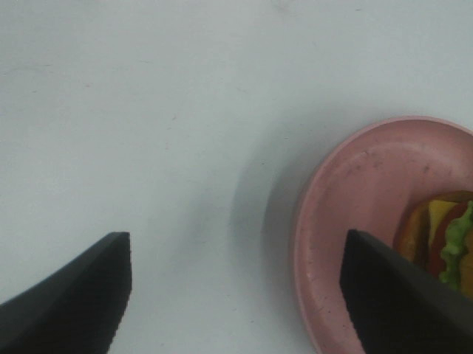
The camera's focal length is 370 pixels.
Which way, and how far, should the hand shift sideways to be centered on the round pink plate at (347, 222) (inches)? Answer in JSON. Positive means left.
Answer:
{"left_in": -3.3}
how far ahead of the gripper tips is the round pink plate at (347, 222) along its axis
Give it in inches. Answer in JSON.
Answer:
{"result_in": 5.4}
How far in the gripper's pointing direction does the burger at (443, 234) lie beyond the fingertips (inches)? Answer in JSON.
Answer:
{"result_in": 3.8}
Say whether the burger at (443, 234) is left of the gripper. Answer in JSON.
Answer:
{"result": false}
